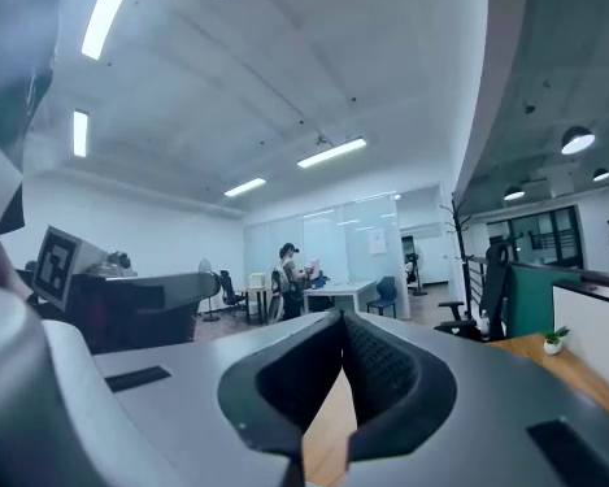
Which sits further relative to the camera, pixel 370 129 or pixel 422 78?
pixel 370 129

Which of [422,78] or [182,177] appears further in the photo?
[182,177]

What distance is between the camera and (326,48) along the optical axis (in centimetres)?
186.8

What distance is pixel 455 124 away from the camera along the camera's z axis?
5.318 ft

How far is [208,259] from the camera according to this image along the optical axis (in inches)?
208.88

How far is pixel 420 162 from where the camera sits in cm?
318.6

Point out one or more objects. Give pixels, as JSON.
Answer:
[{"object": "little potted plant", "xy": [555, 339]}]

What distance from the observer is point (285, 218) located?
5086mm

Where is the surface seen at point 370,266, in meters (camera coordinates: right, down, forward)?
(1.270, 0.475, 3.674)

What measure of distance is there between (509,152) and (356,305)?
16.355 ft

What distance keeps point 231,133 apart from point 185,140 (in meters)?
1.15

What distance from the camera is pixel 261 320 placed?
4.38m

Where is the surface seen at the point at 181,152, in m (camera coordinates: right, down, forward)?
(-3.052, -2.064, 4.200)

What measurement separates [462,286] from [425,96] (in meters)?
3.36

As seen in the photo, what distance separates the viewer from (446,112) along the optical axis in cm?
183.8

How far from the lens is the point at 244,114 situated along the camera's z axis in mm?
3179

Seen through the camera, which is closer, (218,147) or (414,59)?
(414,59)

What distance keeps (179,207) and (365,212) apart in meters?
4.68
